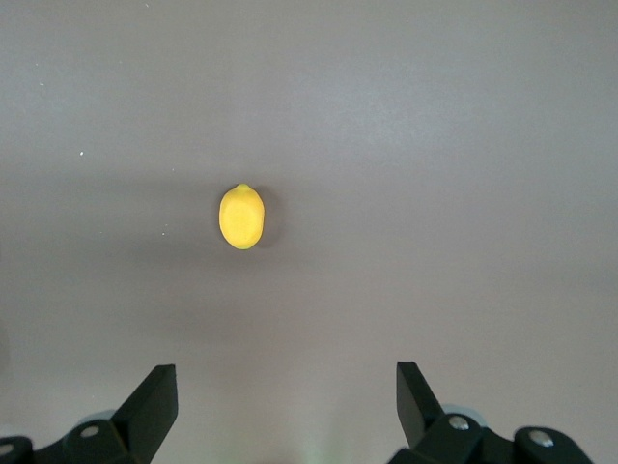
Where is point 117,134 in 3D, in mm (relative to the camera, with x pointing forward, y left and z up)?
(523, 274, 139)

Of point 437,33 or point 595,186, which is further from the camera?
point 595,186

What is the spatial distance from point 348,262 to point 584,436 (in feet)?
1.711

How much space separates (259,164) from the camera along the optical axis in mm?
533

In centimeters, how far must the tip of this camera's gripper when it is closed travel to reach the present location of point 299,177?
39.9

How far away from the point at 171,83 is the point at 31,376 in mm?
530

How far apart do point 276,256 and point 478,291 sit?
31.7 centimetres

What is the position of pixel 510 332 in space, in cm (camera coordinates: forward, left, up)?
(59.4, -31.8, -15.8)

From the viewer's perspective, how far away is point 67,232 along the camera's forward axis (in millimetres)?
557

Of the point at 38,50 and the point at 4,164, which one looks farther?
the point at 4,164

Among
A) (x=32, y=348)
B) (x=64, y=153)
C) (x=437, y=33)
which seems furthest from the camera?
(x=32, y=348)

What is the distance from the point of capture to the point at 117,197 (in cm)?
54.4

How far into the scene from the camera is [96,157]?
1.741ft

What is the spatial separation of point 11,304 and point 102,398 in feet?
0.687

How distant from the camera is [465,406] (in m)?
0.626

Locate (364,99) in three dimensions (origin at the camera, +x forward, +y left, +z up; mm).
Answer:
(512, -73, 184)

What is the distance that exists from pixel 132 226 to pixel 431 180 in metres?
0.444

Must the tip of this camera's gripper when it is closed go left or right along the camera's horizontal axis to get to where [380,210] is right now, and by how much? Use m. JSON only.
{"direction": "right", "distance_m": 0.113}

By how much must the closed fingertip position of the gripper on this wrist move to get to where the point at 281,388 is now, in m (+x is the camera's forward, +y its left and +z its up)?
(0.455, 0.039, -0.197)

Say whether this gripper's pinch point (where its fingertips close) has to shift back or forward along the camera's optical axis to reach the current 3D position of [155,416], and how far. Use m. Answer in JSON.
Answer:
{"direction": "back", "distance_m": 0.034}

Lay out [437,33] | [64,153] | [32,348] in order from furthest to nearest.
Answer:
[32,348], [64,153], [437,33]

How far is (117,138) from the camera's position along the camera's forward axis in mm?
524

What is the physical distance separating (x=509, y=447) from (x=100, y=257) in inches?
23.53

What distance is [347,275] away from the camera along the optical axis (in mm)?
572

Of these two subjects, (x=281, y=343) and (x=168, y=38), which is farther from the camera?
(x=281, y=343)

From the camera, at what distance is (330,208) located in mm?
548

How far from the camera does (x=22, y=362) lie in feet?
1.992
